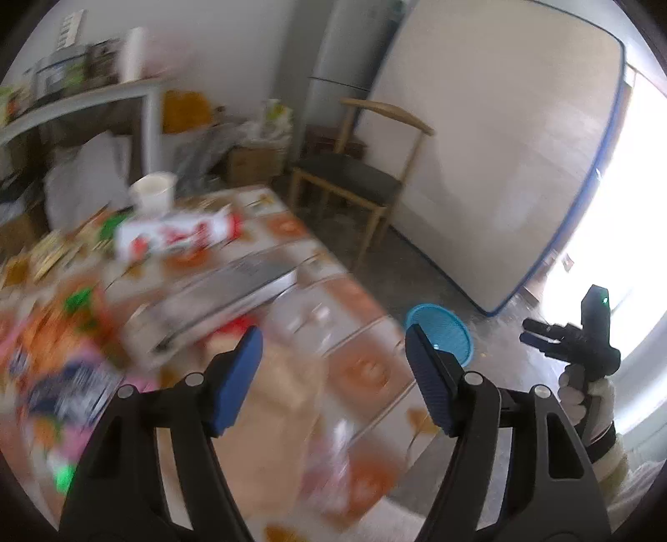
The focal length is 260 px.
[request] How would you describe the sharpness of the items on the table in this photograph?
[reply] The items on the table appear noticeably blurred.
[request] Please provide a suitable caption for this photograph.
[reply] A robotic gripper faces a cluttered table with a wooden chair standing beyond it.
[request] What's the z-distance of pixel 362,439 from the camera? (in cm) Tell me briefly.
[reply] Somewhere near 22.0 cm.
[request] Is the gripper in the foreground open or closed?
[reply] The gripper is open, with its two fingers spread well apart.
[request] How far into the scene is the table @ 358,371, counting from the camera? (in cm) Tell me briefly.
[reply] That's 28.6 cm.
